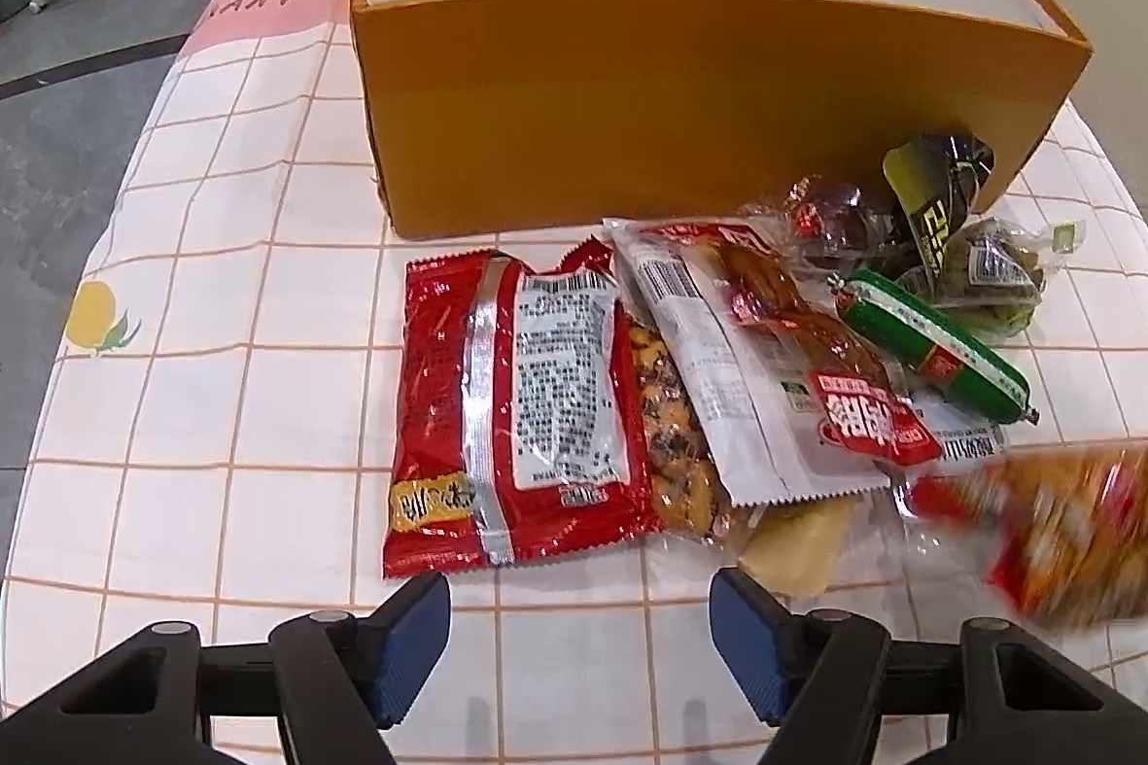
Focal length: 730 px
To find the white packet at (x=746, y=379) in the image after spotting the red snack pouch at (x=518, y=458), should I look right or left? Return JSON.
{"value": "right"}
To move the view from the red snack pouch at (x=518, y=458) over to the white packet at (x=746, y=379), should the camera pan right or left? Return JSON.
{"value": "right"}
